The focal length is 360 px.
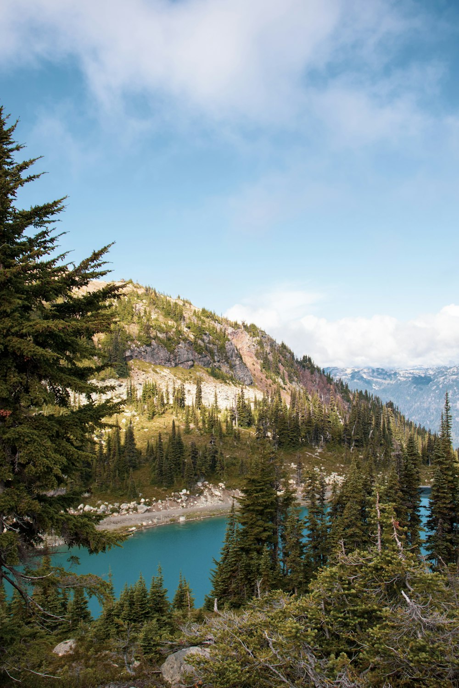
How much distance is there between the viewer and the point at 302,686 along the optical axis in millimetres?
9188

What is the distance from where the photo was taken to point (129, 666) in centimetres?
1919

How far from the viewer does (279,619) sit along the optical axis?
12.4 meters

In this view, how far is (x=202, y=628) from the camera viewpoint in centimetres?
1437

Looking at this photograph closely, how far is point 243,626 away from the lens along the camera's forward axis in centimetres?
1253

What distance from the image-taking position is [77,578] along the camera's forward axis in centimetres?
1056

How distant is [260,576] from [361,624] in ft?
63.1

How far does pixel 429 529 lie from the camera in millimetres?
37156

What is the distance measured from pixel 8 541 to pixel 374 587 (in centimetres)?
1225

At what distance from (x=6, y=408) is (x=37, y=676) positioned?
31.9ft

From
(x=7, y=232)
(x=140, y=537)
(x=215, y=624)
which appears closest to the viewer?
(x=7, y=232)

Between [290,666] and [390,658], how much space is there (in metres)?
2.71

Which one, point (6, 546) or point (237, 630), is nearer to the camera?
point (6, 546)

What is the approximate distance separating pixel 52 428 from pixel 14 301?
394 cm

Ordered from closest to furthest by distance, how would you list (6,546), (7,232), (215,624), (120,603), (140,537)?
(6,546) < (7,232) < (215,624) < (120,603) < (140,537)

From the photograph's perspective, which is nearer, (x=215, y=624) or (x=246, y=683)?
(x=246, y=683)

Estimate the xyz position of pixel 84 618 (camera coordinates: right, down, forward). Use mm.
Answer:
(-13817, 26254, 33875)

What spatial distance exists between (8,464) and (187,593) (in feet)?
95.1

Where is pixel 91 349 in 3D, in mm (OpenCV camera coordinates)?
(-4537, 189, 11680)

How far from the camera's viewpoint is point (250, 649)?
10.9 meters

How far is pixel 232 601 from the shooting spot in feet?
98.2

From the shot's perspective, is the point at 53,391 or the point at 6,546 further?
the point at 53,391

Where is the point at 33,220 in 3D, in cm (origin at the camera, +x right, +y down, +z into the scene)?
(-648, -407, 1173)
